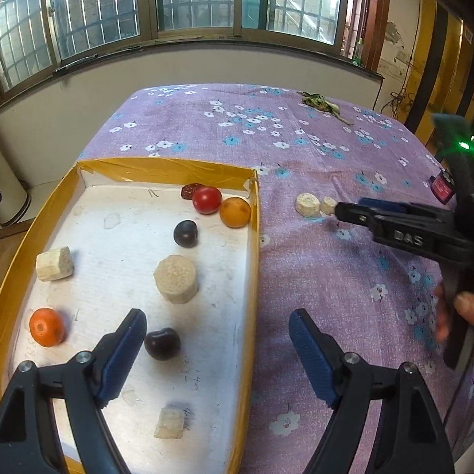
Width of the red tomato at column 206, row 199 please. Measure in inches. 1.2 inches
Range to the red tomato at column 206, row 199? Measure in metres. 0.226 metres
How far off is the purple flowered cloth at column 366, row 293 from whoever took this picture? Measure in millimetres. 193 millimetres
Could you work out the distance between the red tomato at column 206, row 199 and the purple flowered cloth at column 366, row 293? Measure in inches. 7.7 inches
